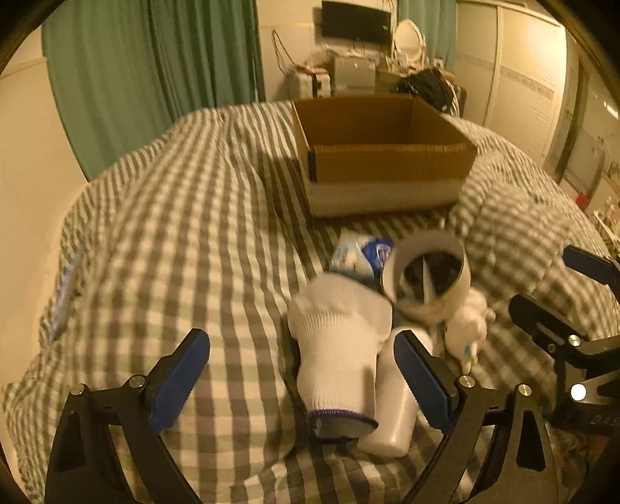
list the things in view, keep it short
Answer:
cardboard box, white knit item, white bottle, tape roll, blue and white packet, white plush toy, checked bedding, green curtains, gripper
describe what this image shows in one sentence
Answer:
A wrist-camera view of a gripper over a bed with checked bedding, where a few small items lie in front of an open cardboard box.
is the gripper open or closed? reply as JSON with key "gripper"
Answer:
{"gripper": "open"}
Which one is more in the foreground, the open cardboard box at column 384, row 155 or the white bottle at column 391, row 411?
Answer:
the white bottle
